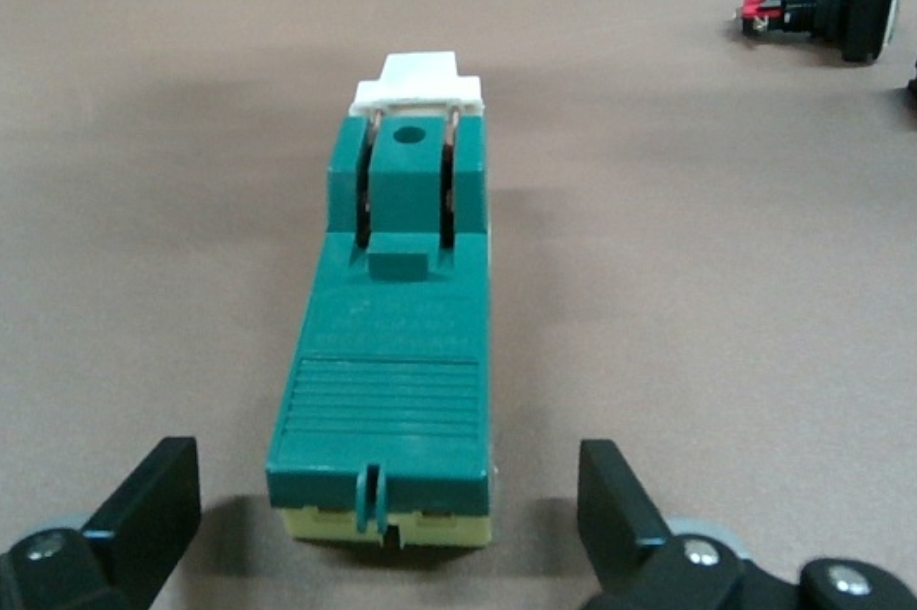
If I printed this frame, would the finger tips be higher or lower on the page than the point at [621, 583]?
Higher
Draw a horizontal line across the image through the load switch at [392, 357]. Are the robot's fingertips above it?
No
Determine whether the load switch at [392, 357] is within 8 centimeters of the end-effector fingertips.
Yes
